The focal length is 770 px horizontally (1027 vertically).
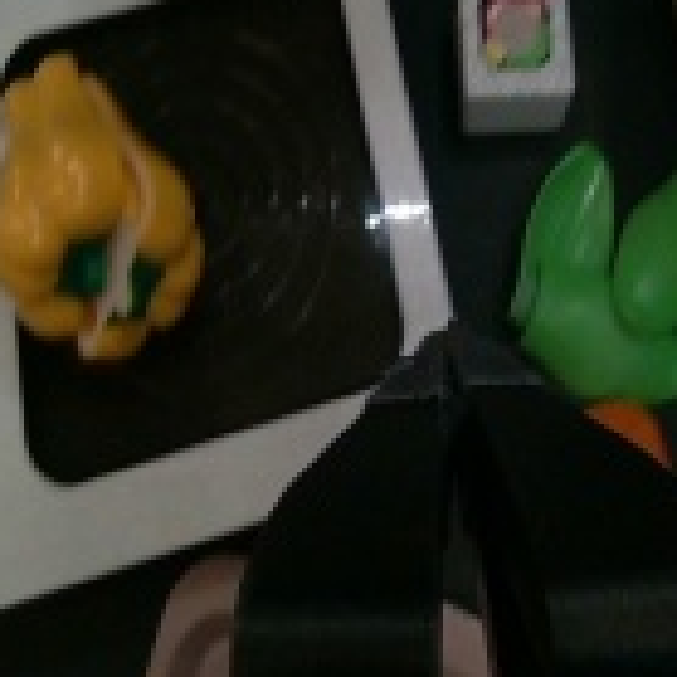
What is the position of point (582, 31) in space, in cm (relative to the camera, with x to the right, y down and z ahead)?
(8.9, -8.4, 26.9)

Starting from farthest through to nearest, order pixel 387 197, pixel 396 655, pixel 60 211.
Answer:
1. pixel 387 197
2. pixel 60 211
3. pixel 396 655

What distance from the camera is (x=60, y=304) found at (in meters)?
0.21

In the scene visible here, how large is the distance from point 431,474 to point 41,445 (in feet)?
0.54

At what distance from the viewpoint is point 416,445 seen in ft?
0.33

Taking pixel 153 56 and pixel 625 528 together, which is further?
pixel 153 56

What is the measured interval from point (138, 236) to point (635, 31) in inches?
7.29

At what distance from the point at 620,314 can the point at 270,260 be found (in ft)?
0.37

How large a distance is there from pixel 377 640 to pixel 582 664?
19 millimetres

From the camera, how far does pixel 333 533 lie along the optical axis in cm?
8.5

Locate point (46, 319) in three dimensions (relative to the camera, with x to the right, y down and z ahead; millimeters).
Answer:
(-76, -4, 209)

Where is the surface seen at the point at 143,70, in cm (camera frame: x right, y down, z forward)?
(-6.2, -6.5, 24.9)

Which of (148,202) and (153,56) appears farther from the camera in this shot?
(153,56)

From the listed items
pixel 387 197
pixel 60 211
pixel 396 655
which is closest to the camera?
pixel 396 655

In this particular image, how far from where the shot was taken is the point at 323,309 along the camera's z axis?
229mm

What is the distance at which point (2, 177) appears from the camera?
0.20m

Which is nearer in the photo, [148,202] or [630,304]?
[148,202]

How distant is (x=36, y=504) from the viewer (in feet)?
0.74

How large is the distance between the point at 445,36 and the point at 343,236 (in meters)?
0.08

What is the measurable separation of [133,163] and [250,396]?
60mm

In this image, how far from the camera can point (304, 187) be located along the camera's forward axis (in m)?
0.24

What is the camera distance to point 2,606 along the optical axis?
223mm

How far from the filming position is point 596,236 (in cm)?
24.7
